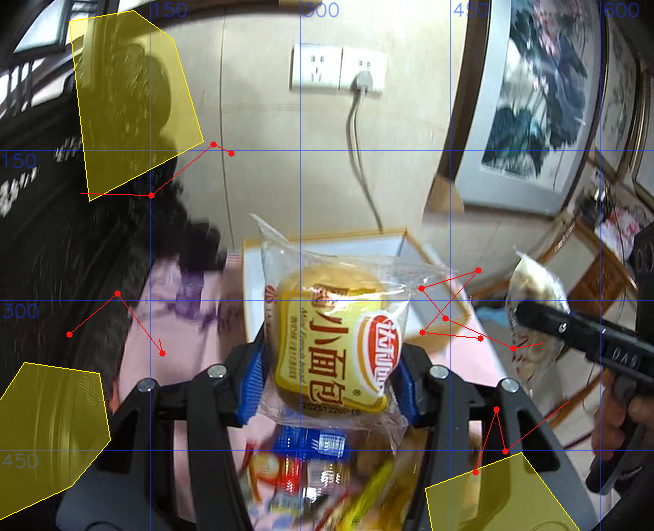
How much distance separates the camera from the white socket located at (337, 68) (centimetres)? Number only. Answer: 35.2
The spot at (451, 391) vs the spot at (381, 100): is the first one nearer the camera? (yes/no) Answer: Yes
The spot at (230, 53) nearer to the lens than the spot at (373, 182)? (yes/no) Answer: Yes
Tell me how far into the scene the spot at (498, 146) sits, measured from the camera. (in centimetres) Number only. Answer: 46.0
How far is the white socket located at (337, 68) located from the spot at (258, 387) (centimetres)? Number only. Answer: 47.6
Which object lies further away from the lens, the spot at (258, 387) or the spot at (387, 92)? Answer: spot at (387, 92)
